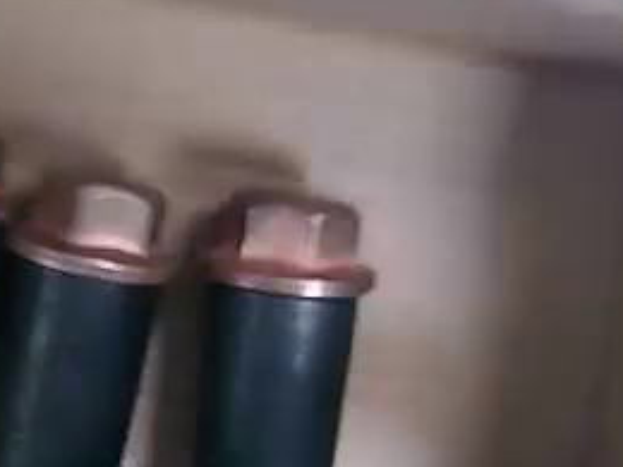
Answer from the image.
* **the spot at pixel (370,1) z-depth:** 10.7 centimeters.
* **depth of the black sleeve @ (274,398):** 12.2 centimeters.
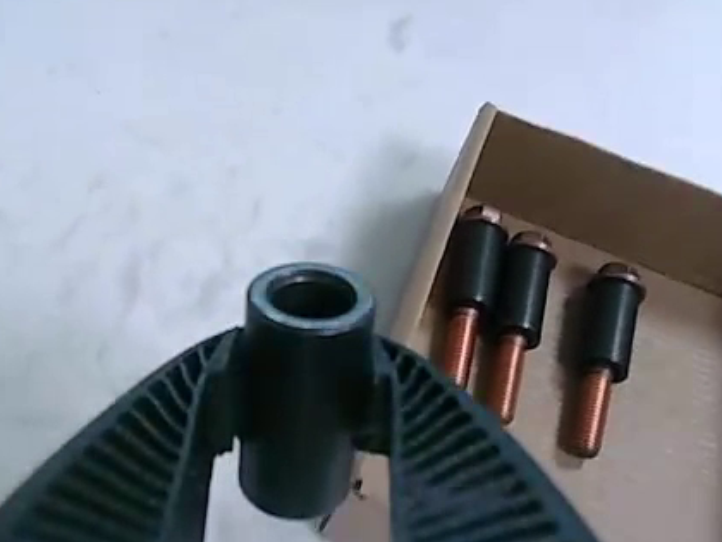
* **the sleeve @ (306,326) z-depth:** 11.6 centimeters.
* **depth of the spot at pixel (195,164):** 30.4 centimeters.
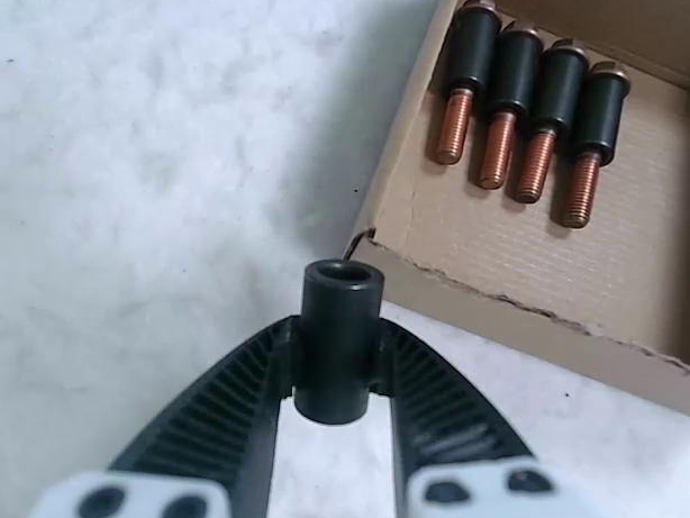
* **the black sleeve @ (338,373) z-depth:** 12.3 centimeters.
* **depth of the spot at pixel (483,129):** 20.5 centimeters.
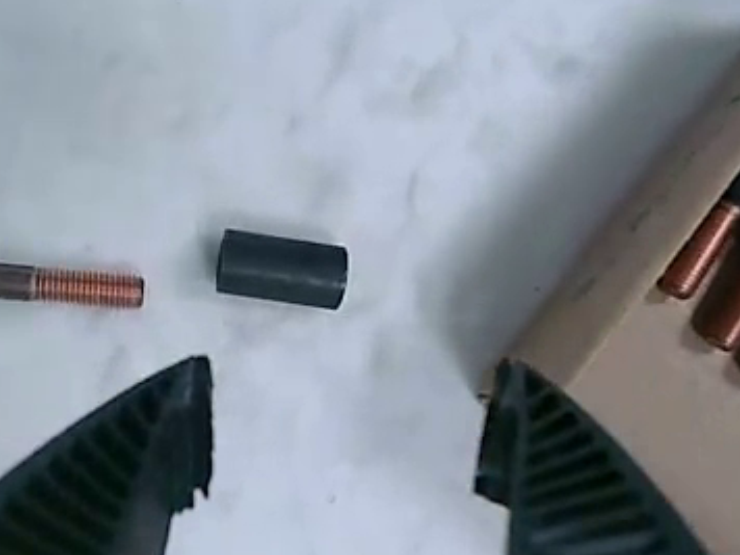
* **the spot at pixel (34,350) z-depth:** 24.9 centimeters.
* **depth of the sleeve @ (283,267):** 24.8 centimeters.
